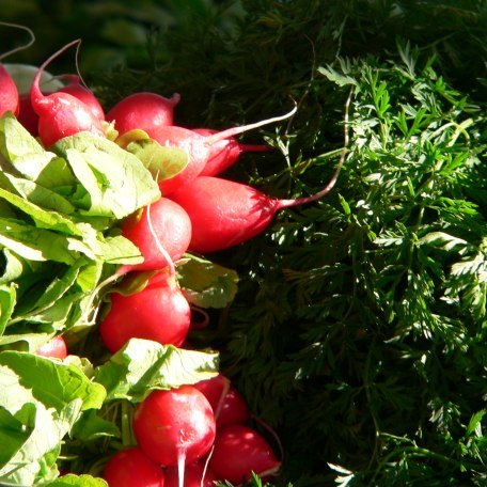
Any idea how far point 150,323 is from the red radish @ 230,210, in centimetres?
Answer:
around 5.2 cm
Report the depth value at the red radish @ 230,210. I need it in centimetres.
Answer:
around 47.7 cm
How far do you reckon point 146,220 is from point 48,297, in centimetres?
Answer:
around 4.7 cm
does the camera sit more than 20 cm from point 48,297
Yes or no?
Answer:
yes
